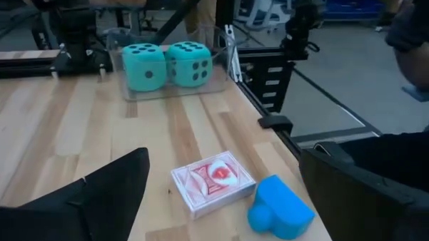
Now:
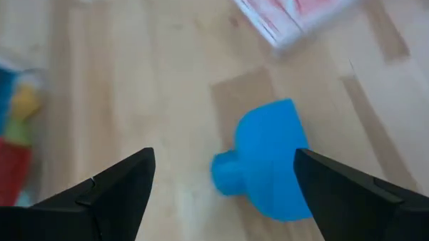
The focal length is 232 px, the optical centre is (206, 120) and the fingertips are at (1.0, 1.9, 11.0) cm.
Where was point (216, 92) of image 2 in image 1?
[149, 239]
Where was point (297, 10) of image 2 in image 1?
[207, 193]
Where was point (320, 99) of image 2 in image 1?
out of view
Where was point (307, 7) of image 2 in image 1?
[213, 193]
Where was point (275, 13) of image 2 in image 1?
[196, 192]
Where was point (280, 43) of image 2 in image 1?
[195, 210]
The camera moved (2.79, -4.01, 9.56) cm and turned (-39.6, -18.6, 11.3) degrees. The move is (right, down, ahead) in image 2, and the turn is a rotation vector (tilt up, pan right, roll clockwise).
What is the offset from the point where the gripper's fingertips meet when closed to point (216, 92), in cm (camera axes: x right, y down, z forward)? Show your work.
In image 1: (149, 239)
Lens distortion: small
Without the rotation = (149, 239) rotated by (39.6, 18.6, -11.3) degrees = (236, 68)
Shift in y = 68 - 92 = -24 px
Pixels from centre = 68 - 120 = -52 px
Depth = (focal length · move down - pixels from centre · move ahead) / shift = (232 · (-4.01) - (-52) · 9.56) / (-24) = (-930.32 - (-497.12)) / (-24) = -433.2 / (-24) = 18.1 cm
Right of the camera = (x - centre x) · depth / focal length = (216 - 206) · 18.1 / 232 = 0.8 cm
Down from the camera = (y - centre y) · depth / focal length = (92 - 120) · 18.1 / 232 = -2.2 cm
Offset = (right, down, depth) - fingertips = (0.8, -2.2, 18.1) - (1.0, 1.9, 11.0) = (-0.2, -4.1, 7.1) cm
Between the fingers? no
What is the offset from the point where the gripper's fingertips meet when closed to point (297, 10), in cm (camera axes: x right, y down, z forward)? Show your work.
In image 1: (207, 193)
Lens distortion: small
Without the rotation = (207, 193) rotated by (39.6, 18.6, -11.3) degrees = (288, 14)
Shift in x = 288 - 297 = -9 px, too small to triangulate
Estimated depth ≈ 15.6 cm
Right of the camera = (x - centre x) · depth / focal length = (297 - 206) · 15.6 / 232 = 6.1 cm
Down from the camera = (y - centre y) · depth / focal length = (10 - 120) · 15.6 / 232 = -7.4 cm
Offset = (right, down, depth) - fingertips = (6.1, -7.4, 15.6) - (1.0, 1.9, 11.0) = (5.1, -9.3, 4.6) cm
Between the fingers? no
